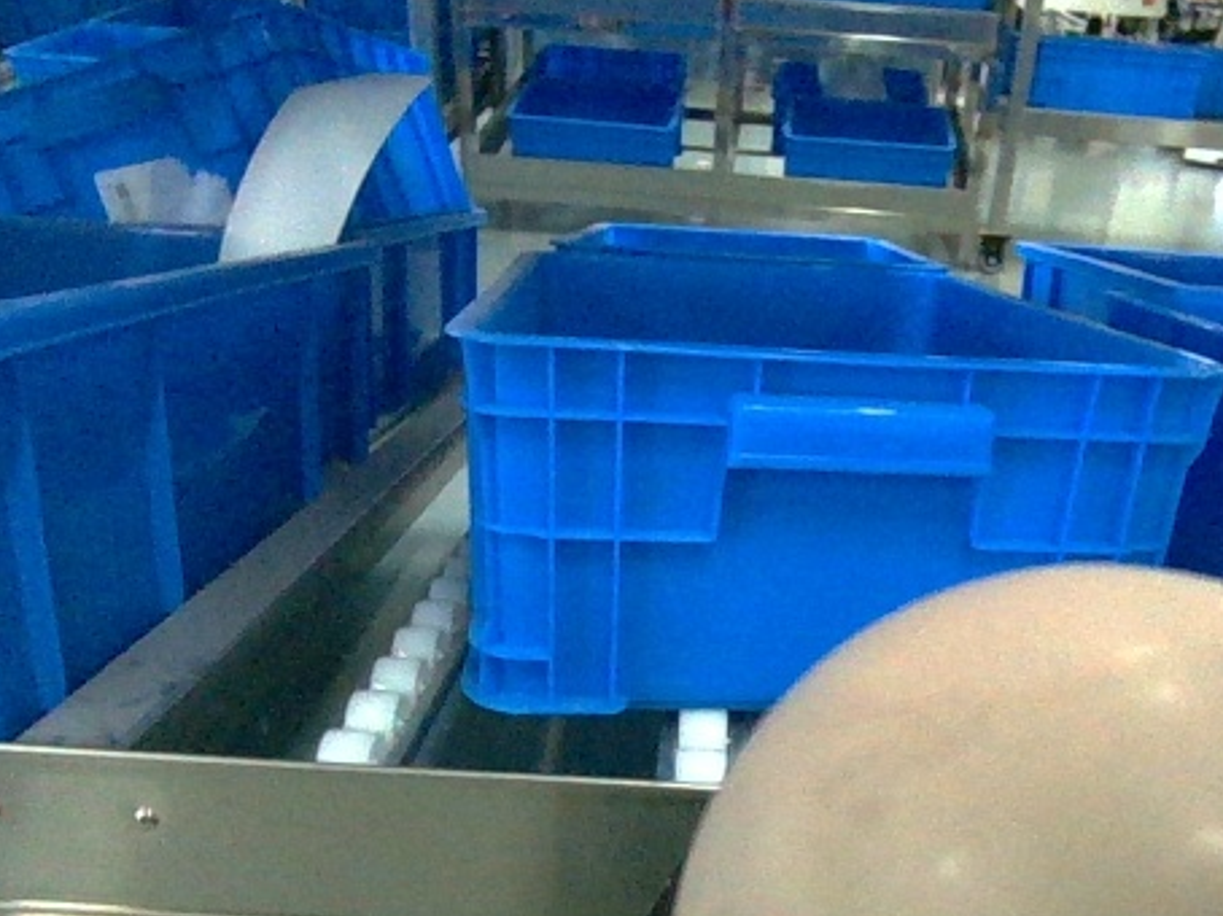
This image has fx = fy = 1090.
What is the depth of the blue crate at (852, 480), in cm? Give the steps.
Actual size ≈ 30.3 cm
Opposite edges: (472, 480), (1181, 480)
Apparent size = 1181 − 472 = 709 px
Distance = focal length × actual size ÷ apparent size = 1090 × 30.3 ÷ 709 = 46.6 cm
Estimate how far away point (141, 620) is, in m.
0.49
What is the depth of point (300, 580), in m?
0.57
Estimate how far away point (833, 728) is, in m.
0.08
